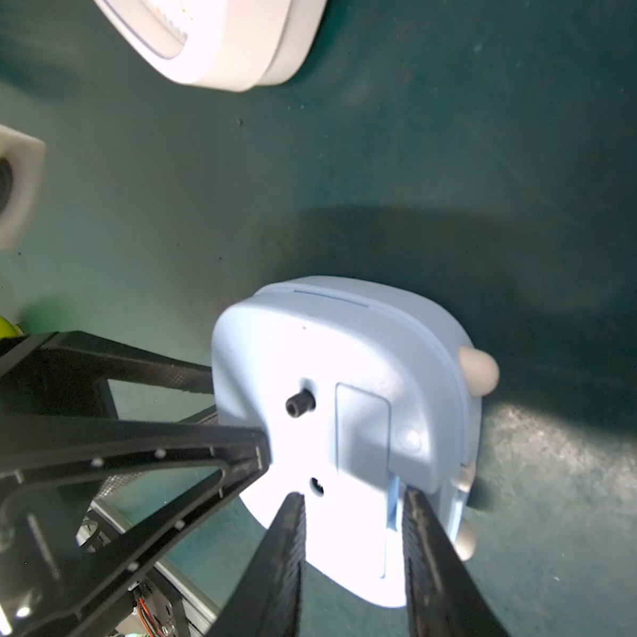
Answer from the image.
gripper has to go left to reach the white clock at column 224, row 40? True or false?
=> True
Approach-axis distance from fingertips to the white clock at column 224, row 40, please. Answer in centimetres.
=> 5.2 centimetres
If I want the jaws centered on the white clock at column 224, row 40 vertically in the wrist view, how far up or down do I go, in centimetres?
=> Up: 10.6 centimetres
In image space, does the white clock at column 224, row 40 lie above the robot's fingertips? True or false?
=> True
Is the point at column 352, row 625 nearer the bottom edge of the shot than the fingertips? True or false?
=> True
